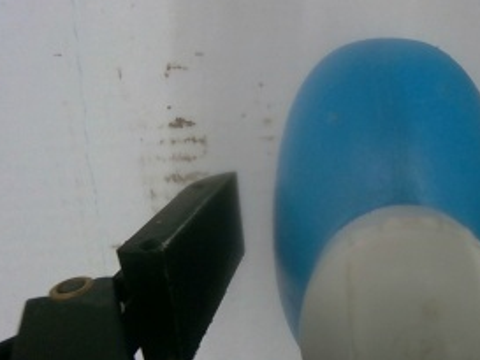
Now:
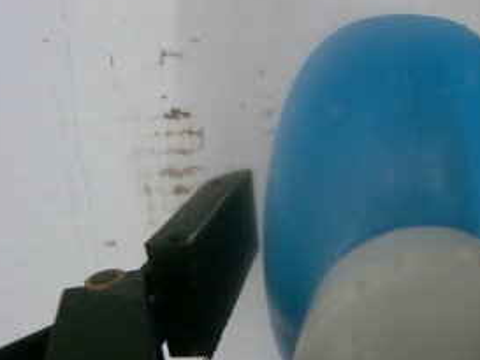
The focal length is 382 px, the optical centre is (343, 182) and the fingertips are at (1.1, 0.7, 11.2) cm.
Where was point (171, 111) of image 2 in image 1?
[176, 120]
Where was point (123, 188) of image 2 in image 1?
[130, 193]
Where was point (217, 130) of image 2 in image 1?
[219, 138]
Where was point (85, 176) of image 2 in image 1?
[93, 182]
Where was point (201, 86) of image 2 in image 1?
[204, 97]
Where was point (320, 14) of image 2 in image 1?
[315, 32]
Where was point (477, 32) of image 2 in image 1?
[448, 53]
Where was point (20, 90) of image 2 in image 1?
[32, 102]
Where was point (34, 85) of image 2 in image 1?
[45, 97]
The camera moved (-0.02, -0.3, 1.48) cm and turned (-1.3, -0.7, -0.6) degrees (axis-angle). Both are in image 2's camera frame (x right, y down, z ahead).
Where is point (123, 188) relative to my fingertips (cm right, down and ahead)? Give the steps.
In image 1: (130, 193)
Lens distortion: small
Without the rotation = (130, 193) rotated by (1.3, 0.7, 0.6) degrees = (136, 182)
Disparity in x = 136 − 123 = 13 px
Pixels from centre = 136 − 343 = -207 px
Depth = (focal length × move right − pixels from centre × move ahead) / disparity = (382 × (-0.02) − (-207) × 1.48) / 13 = (-7.64 − (-306.36)) / 13 = 298.72 / 13 = 23.0 cm
Right of the camera = (x − centre x) × depth / focal length = (123 − 343) × 23.0 / 382 = -13.2 cm
Down from the camera = (y − centre y) × depth / focal length = (188 − 182) × 23.0 / 382 = 0.4 cm
From the fingertips = (right, down, depth) − fingertips = (-13.2, 0.4, 23.0) − (1.1, 0.7, 11.2) = (-14.3, -0.3, 11.8) cm
Between the fingers? no
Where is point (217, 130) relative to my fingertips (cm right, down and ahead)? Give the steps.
In image 1: (219, 138)
Lens distortion: small
Without the rotation = (219, 138) rotated by (1.3, 0.7, 0.6) degrees = (224, 128)
Disparity in x = 224 − 217 = 7 px, too small to triangulate
Estimated depth ≈ 22.2 cm
Right of the camera = (x − centre x) × depth / focal length = (217 − 343) × 22.2 / 382 = -7.3 cm
Down from the camera = (y − centre y) × depth / focal length = (130 − 182) × 22.2 / 382 = -3.0 cm
From the fingertips = (right, down, depth) − fingertips = (-7.3, -3.0, 22.2) − (1.1, 0.7, 11.2) = (-8.4, -3.7, 11.0) cm
Between the fingers? no
